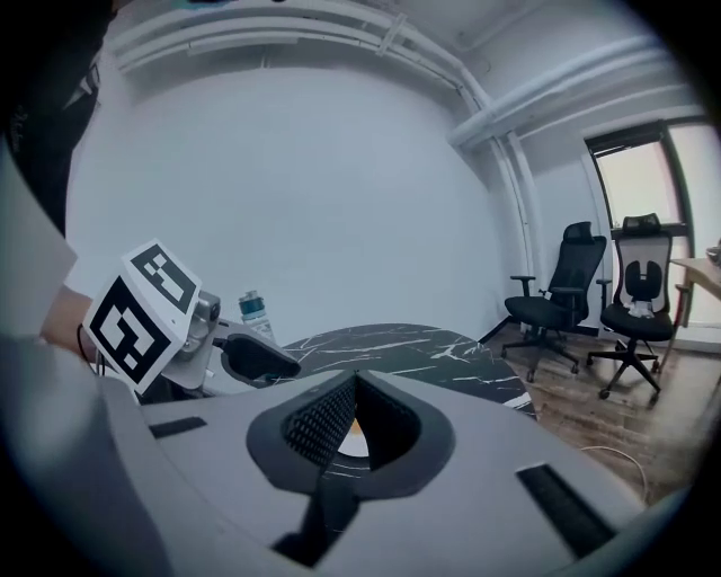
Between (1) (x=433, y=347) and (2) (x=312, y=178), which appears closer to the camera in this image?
(1) (x=433, y=347)

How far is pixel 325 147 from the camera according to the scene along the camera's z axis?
833mm

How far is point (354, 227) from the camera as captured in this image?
0.918 m

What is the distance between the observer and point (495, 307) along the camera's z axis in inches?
61.05

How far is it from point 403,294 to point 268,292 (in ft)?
2.549

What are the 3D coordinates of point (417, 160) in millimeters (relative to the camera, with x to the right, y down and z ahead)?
(449, -985, 1100)

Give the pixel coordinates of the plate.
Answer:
[355, 447]

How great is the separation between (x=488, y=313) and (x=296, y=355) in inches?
71.05

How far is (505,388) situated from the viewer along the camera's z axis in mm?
231

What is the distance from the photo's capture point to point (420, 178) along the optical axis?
3.641 ft

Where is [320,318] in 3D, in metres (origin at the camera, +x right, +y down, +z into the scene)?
(-0.201, 0.159, 0.860)

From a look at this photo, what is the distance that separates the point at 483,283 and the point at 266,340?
182.3 centimetres

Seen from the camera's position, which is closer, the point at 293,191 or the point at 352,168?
the point at 293,191

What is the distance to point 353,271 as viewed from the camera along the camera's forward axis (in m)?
0.923

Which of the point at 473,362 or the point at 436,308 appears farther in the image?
the point at 436,308

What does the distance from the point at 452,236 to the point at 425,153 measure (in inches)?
28.57

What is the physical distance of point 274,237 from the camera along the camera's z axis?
0.759 metres

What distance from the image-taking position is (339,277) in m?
0.894
